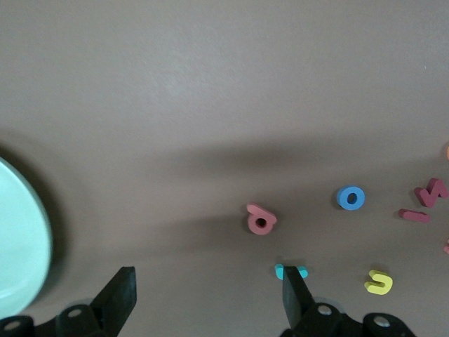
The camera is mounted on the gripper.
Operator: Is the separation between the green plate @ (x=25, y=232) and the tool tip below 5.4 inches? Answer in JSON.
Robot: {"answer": false}
